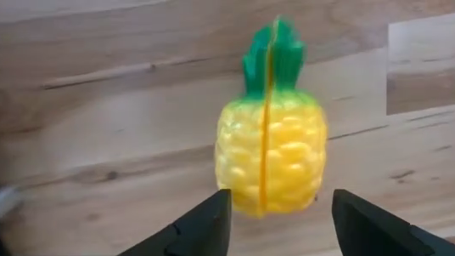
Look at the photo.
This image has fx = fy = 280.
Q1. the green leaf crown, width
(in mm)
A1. 25

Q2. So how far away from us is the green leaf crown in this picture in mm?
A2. 111

